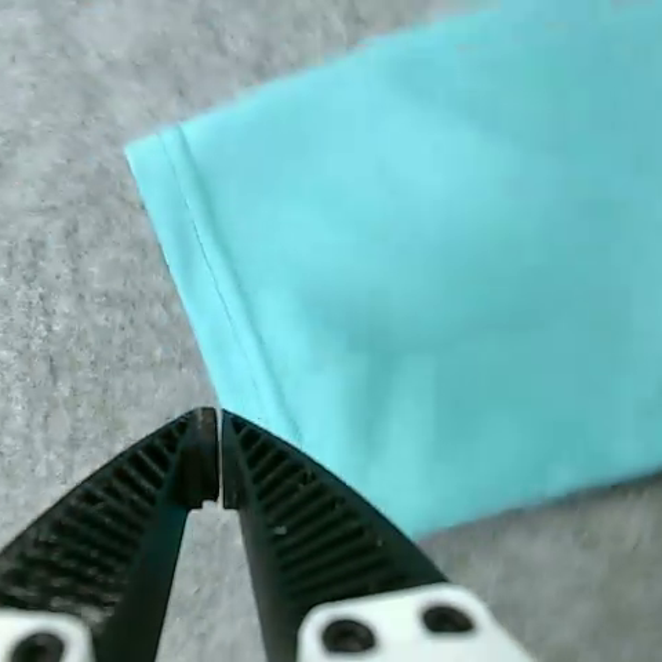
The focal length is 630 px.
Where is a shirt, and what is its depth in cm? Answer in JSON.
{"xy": [437, 275], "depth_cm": 19.6}
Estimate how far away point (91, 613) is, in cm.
7.8
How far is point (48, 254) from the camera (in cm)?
21.1
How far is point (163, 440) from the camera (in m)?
0.12
